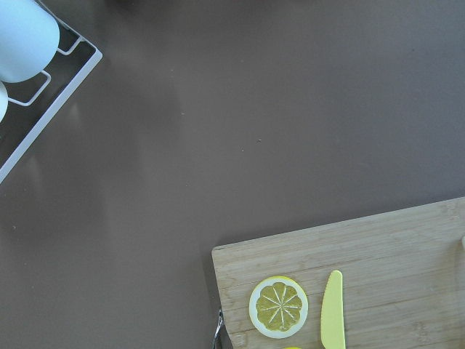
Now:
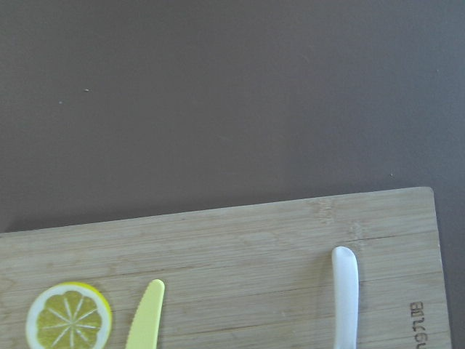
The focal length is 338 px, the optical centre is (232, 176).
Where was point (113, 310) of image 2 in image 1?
[307, 295]
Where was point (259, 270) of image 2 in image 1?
[409, 258]
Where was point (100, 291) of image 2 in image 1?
[296, 281]
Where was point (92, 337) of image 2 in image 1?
[296, 315]
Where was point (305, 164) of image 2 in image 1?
[427, 178]
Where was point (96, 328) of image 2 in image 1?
[298, 308]
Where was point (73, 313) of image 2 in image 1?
[281, 298]
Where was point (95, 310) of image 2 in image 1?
[296, 295]
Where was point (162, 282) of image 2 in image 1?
[340, 272]
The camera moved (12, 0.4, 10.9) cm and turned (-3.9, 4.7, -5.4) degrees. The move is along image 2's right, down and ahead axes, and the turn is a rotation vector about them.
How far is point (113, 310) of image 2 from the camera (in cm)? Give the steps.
Same point in image 1: (307, 295)
Lens distortion: small
Without the rotation = (307, 295) rotated by (3.9, -4.7, 5.4) degrees = (267, 273)
Parallax in x = 267 - 113 = 154 px
Pixels from centre = 267 - 232 = 35 px
Depth = (focal length · move right - pixels from centre · move ahead) / parallax = (338 · 12 - 35 · 10.9) / 154 = (4056 - 381.5) / 154 = 3674.5 / 154 = 23.9 cm
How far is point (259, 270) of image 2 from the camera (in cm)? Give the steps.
Same point in image 1: (409, 258)
Lens distortion: small
Without the rotation = (409, 258) rotated by (3.9, -4.7, 5.4) degrees = (366, 246)
Parallax in x = 366 - 259 = 107 px
Pixels from centre = 366 - 232 = 134 px
Depth = (focal length · move right - pixels from centre · move ahead) / parallax = (338 · 12 - 134 · 10.9) / 107 = (4056 - 1460.6) / 107 = 2595.4 / 107 = 24.3 cm
